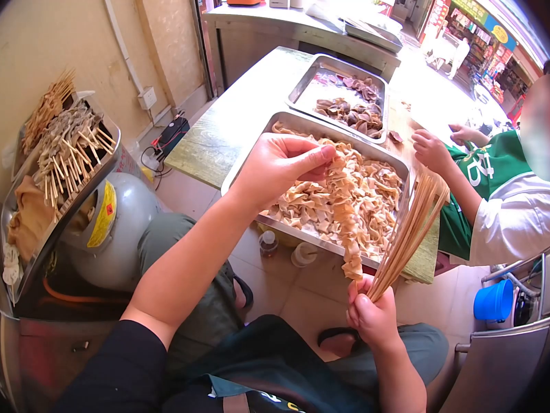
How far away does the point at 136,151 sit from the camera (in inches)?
32.06

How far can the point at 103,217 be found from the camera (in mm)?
306

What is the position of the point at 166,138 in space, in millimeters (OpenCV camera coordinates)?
(-533, -339, 912)

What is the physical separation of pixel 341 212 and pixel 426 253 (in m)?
0.297

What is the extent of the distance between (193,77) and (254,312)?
1274mm

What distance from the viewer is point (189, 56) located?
863 mm

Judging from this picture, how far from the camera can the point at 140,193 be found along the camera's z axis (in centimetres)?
43.2

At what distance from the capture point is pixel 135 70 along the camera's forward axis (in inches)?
25.63

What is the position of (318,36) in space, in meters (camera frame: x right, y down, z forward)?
(0.185, -0.657, 0.611)

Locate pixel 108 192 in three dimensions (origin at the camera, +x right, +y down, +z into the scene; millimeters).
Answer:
(-334, -27, 328)

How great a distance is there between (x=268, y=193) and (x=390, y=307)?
0.237m

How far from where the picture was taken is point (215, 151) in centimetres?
42.2

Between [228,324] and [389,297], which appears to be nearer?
[389,297]

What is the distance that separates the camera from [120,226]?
13.77 inches

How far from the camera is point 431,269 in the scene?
1.169 ft

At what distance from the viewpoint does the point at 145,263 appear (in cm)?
32.9

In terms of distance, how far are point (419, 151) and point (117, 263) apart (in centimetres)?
72.4

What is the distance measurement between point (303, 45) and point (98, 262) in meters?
1.068

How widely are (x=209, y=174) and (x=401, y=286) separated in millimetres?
1035
